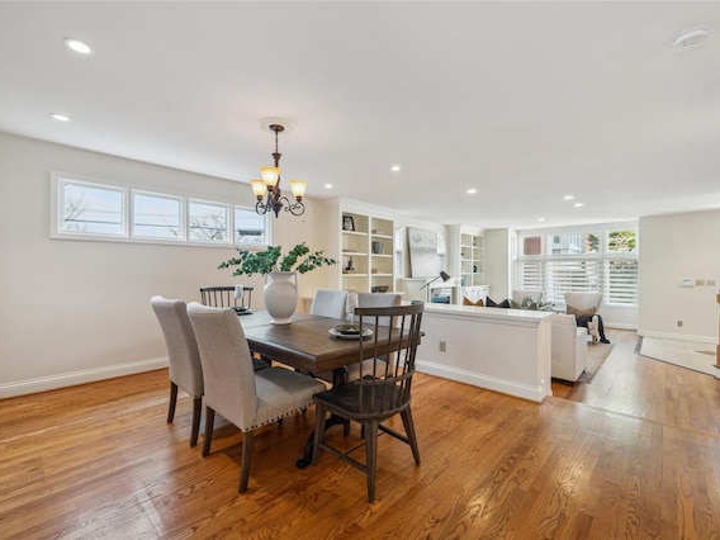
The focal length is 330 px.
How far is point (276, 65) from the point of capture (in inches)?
76.3

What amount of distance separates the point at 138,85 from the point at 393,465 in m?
2.93

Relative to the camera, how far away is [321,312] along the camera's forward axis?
134 inches

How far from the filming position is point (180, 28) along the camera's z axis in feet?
5.37

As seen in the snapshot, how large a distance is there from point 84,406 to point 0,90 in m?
2.51

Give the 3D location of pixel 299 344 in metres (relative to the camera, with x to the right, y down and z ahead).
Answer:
(-0.37, 0.45, 1.99)

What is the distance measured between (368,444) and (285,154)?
2.80 meters

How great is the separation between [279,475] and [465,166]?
3518 millimetres

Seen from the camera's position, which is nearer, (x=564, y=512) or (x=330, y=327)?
(x=564, y=512)

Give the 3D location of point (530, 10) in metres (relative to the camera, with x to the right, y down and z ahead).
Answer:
(0.77, -1.18, 1.55)

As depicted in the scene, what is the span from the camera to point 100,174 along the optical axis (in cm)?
345

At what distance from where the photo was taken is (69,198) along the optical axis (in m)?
3.33

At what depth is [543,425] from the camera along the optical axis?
8.61ft

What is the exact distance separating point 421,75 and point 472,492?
2.42 meters

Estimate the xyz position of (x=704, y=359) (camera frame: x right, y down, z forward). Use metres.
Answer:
(5.10, 1.33, 5.13)

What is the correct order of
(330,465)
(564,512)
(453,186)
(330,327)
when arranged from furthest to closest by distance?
(453,186) > (330,327) > (330,465) > (564,512)

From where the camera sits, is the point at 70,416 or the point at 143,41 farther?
the point at 70,416

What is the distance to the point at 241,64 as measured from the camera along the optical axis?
6.32ft

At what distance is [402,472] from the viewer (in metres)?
2.00

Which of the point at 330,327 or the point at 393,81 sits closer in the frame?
the point at 393,81

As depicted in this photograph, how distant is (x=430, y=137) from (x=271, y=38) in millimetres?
1696

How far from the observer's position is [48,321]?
10.4 ft

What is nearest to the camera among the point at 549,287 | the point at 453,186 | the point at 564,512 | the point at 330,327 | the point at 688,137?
the point at 564,512
